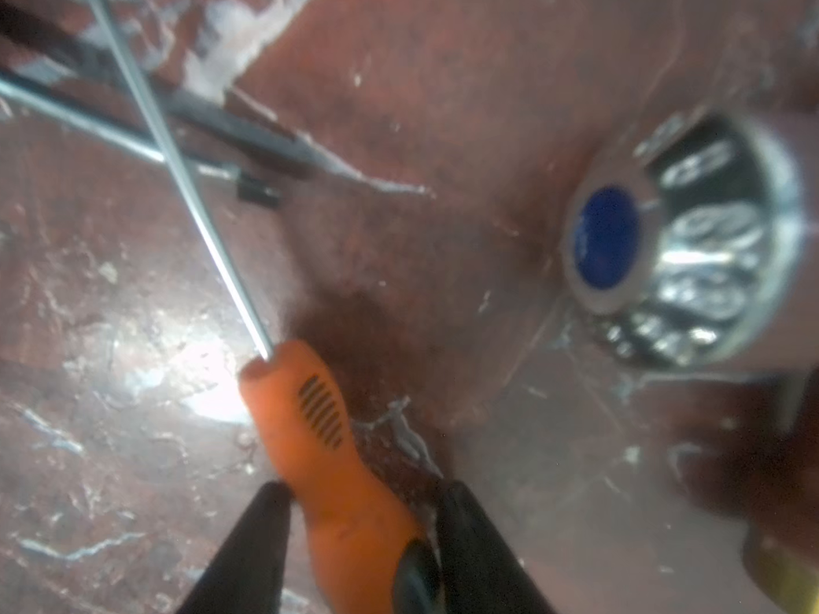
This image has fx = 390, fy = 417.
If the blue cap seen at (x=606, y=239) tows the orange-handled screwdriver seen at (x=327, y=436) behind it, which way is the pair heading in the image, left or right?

right

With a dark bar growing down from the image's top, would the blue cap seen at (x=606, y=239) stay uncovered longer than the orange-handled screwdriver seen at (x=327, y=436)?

no

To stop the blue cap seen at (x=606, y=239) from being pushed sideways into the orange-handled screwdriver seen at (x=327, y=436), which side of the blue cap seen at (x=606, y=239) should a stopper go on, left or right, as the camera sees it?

left

